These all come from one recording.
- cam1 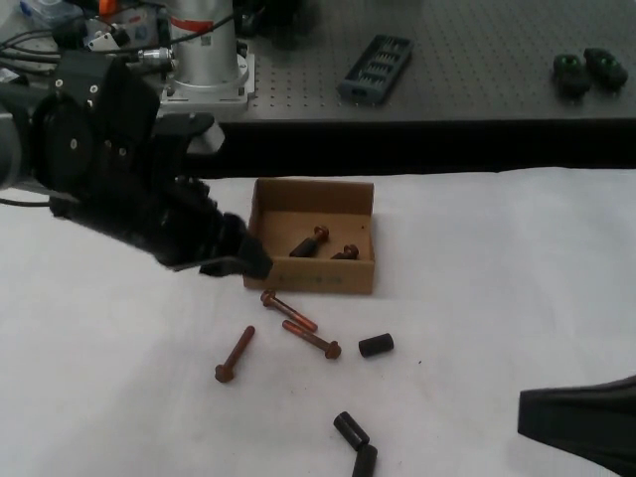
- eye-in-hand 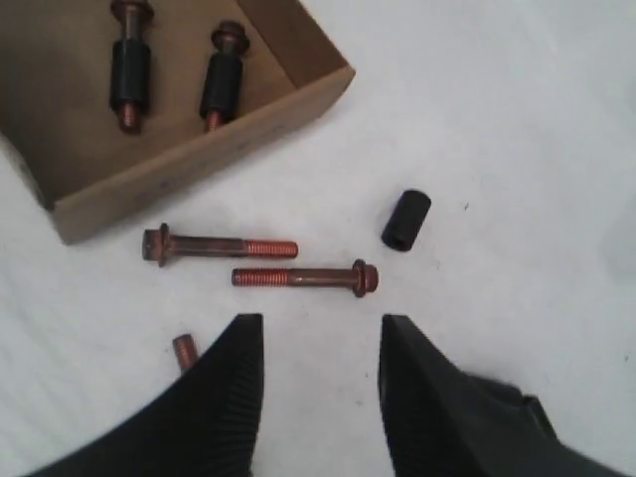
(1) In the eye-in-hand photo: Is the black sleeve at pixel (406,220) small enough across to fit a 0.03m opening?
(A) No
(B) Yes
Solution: B
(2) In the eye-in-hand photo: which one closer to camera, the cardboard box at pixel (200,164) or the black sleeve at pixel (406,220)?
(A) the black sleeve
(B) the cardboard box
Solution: B
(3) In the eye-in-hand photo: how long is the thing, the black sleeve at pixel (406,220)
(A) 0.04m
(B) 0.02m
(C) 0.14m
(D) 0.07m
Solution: A
